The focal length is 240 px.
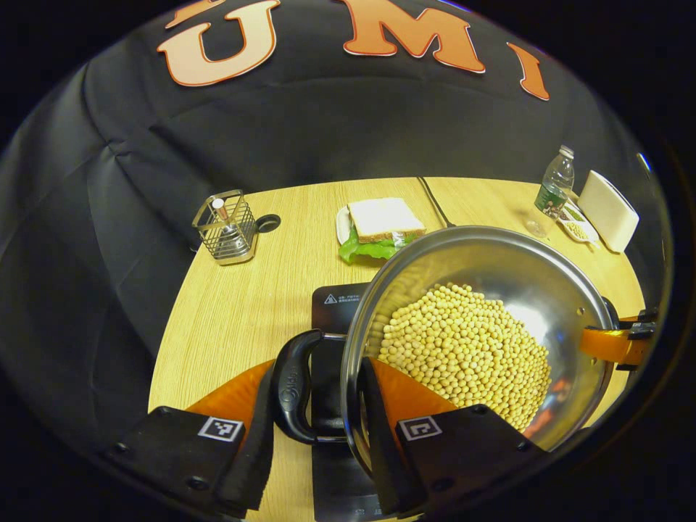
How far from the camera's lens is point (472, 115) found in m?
0.40

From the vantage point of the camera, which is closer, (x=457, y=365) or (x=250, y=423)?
(x=250, y=423)

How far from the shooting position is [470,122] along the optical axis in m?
0.42

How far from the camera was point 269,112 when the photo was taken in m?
0.39

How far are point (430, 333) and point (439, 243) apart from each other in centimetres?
9.0

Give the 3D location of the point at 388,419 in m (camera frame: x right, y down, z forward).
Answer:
(0.020, 0.076, 0.075)

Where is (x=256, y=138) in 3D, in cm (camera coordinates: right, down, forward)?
(-20.9, -33.8, 44.5)

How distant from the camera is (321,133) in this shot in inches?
17.92

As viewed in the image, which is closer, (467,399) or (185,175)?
(467,399)

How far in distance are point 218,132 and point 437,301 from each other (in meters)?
0.59

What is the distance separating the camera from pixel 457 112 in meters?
0.40

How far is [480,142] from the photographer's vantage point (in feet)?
1.51

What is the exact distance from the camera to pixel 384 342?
187 mm

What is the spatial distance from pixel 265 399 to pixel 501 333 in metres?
0.22

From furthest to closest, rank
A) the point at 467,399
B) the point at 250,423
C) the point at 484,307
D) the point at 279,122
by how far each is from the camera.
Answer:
1. the point at 279,122
2. the point at 484,307
3. the point at 467,399
4. the point at 250,423

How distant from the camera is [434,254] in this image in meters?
0.19

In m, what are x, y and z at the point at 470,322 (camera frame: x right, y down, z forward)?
(0.123, 0.067, 0.196)

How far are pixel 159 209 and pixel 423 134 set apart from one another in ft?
2.40

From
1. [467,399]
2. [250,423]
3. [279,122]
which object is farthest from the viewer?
[279,122]

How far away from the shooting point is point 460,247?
19.5cm

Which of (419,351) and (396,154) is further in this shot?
(396,154)

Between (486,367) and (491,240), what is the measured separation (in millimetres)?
135

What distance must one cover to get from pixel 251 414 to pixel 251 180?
0.61m
